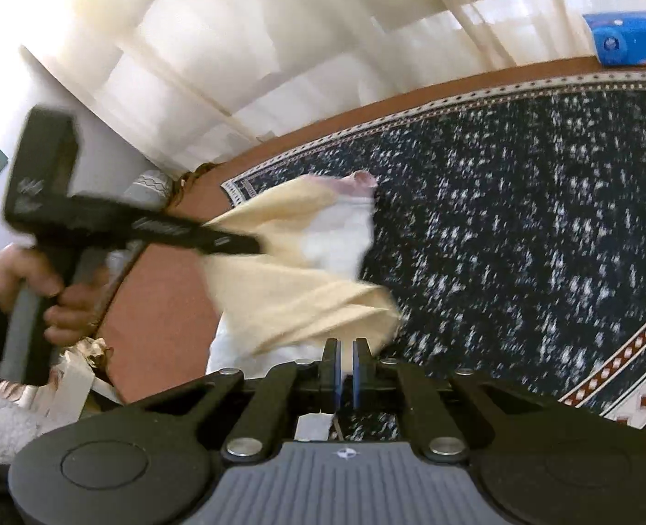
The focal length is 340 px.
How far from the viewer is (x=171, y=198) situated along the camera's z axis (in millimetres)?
1109

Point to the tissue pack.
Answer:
(632, 41)

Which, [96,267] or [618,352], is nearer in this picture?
[618,352]

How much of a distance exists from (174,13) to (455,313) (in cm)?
79.7

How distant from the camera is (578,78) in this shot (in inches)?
11.86

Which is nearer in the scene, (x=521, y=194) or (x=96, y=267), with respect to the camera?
(x=96, y=267)

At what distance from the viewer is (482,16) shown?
38.7 cm

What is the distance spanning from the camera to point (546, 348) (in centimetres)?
18.5

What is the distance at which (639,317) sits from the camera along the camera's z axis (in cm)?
14.8

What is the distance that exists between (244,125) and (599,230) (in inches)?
32.70

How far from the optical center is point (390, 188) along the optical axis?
39.6 cm

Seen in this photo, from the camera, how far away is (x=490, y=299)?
0.771 ft

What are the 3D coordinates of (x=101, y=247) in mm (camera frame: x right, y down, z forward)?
(-150, -10, 197)

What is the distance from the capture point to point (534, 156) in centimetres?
28.5

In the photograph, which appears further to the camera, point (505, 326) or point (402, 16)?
point (402, 16)

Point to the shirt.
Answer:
(300, 297)

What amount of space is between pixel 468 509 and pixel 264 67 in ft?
2.526

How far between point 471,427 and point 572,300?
0.602ft

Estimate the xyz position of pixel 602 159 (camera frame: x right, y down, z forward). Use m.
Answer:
(0.253, -0.096, 0.228)
